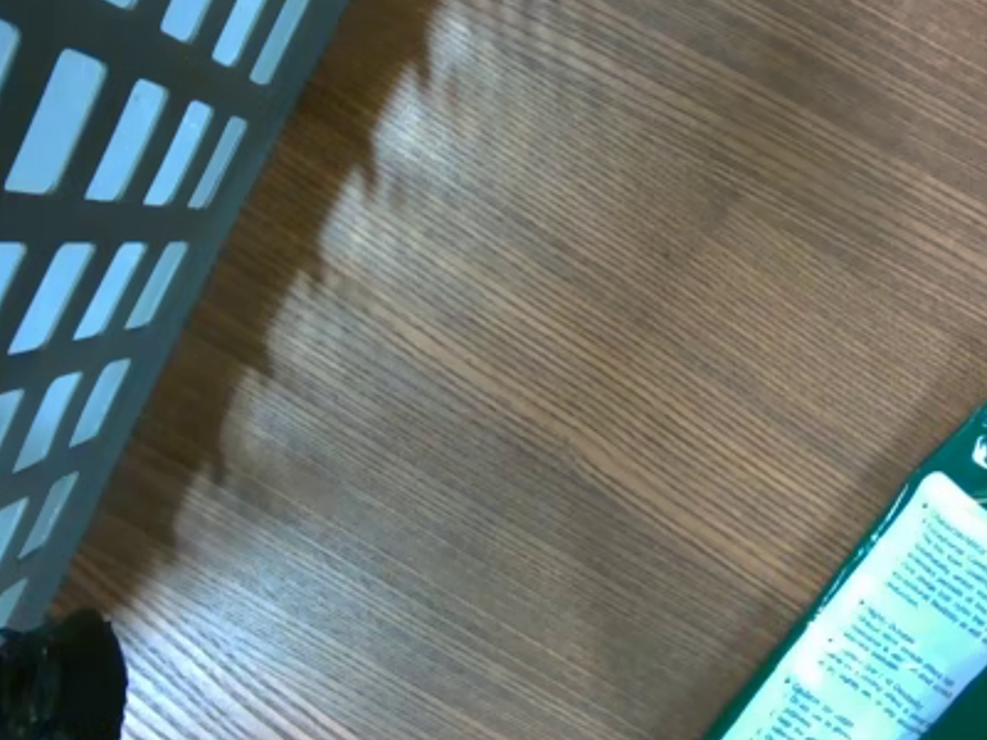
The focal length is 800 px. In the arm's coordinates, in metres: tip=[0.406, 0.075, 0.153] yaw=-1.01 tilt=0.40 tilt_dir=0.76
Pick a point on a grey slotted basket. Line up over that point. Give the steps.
Grey slotted basket: pixel (45, 70)
Spot straight below the gripper: (617, 439)
Offset right in the picture ≈ -0.097 m
Offset up in the picture ≈ 0.082 m
Picture right, in the arm's axes = (cos(yaw), sin(yaw)) = (cos(-1.01), sin(-1.01)) = (0.532, -0.847)
Picture up, in the arm's axes = (-sin(yaw), cos(yaw)) = (0.847, 0.532)
Move = offset right × picture right + offset up × picture up = -0.097 × (0.532, -0.847) + 0.082 × (0.847, 0.532) = (0.018, 0.126) m
Target = tip + move = (0.406, 0.075) + (0.018, 0.126) = (0.424, 0.201) m
Length of the move = √(0.018² + 0.126²) = 0.127 m
Lined up before the move (within 0.02 m)? 0.127 ≥ 0.02, so no
